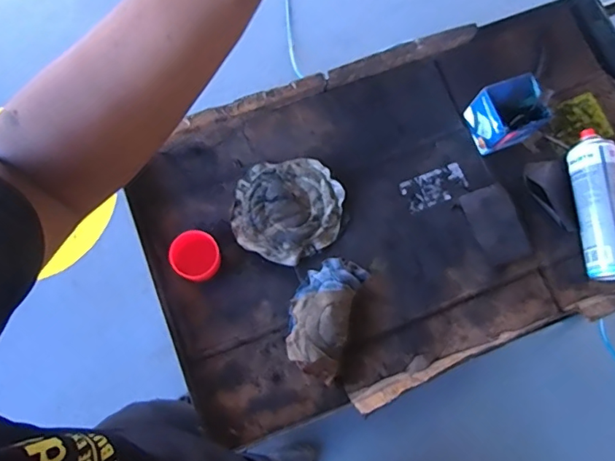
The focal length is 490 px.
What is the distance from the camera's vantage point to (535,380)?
1263 millimetres

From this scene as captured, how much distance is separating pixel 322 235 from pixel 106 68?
0.461m

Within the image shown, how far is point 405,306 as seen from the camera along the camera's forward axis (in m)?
0.703

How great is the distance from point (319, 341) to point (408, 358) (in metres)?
0.130

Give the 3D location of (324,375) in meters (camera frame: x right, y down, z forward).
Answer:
(0.022, 0.195, 0.659)

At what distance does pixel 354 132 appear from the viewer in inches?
29.77

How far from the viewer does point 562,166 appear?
744mm

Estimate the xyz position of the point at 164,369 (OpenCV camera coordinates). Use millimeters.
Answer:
(-402, 390, 1365)

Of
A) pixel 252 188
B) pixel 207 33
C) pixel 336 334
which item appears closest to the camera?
pixel 207 33

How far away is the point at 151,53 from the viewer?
0.939 ft

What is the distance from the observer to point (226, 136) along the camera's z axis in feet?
2.462

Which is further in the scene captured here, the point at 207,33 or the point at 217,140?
the point at 217,140

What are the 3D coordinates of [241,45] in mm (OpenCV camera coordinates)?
(-213, -598, 1579)

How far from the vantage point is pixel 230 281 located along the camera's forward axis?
71.5 centimetres

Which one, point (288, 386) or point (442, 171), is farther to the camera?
point (442, 171)

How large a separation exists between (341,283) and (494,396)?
86.8 centimetres

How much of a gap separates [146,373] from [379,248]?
0.923 metres

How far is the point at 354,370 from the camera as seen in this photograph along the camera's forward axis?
0.672 meters

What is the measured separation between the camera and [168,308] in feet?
2.280

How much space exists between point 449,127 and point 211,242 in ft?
1.338

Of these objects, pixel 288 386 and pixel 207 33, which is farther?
pixel 288 386

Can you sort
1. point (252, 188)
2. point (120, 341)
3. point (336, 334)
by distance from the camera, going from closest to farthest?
1. point (336, 334)
2. point (252, 188)
3. point (120, 341)

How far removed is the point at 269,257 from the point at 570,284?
0.441 metres
